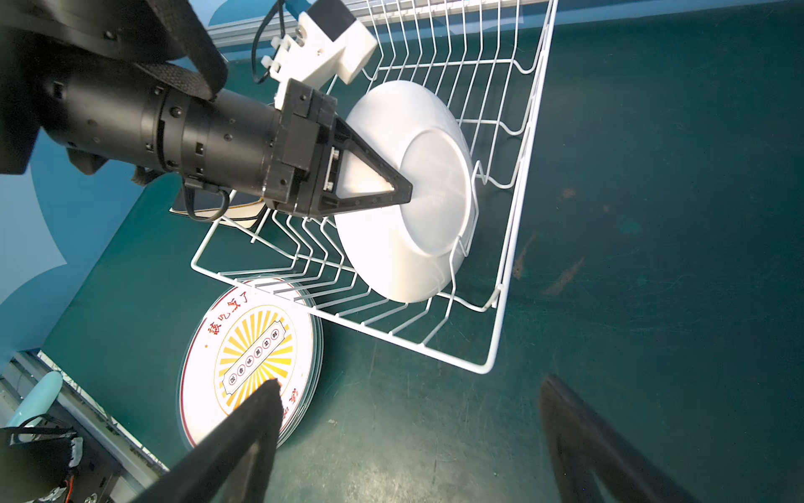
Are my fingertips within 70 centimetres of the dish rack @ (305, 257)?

Yes

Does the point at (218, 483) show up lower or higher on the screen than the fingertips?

Lower

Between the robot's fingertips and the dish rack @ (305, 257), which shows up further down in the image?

The robot's fingertips

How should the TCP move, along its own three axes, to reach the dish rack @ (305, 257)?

13.3 centimetres to the left, 12.0 centimetres down, 27.3 centimetres forward

